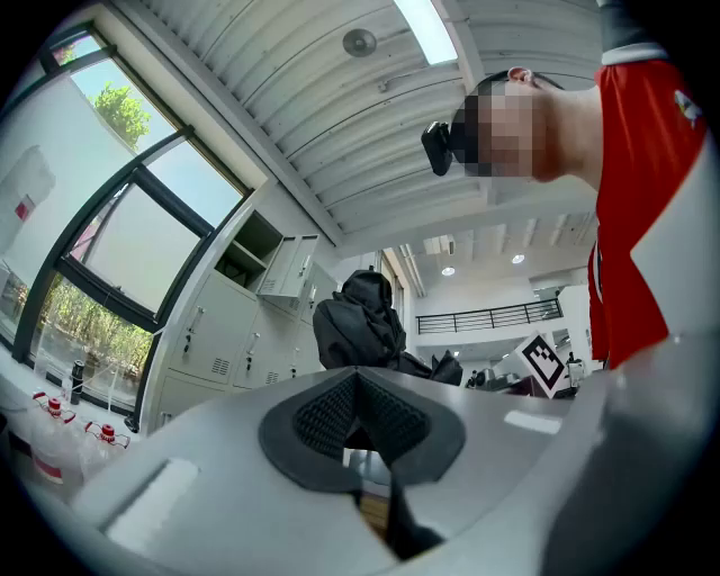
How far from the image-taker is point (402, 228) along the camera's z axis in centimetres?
188.3

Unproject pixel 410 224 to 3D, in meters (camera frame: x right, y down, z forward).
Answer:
(0.585, -0.712, 1.848)

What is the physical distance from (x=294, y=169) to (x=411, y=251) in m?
4.665

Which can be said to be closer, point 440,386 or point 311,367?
point 440,386

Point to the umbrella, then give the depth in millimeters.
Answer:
(362, 325), 162 millimeters

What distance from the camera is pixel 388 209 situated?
1933 mm

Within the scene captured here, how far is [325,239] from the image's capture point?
7.089 ft

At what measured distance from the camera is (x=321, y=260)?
6.673ft

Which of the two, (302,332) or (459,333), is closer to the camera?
(302,332)

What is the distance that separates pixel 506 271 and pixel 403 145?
6.448 metres

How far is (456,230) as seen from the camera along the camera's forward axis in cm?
173.5

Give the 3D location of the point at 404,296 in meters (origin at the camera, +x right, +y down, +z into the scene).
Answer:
(1.770, 0.404, 6.514)

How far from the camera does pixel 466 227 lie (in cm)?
167.3

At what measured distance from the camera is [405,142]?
1.256 meters

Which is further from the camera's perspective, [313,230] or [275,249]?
[313,230]

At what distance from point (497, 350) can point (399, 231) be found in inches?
287.54

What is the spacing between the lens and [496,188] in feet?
4.019

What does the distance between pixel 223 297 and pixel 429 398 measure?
830mm
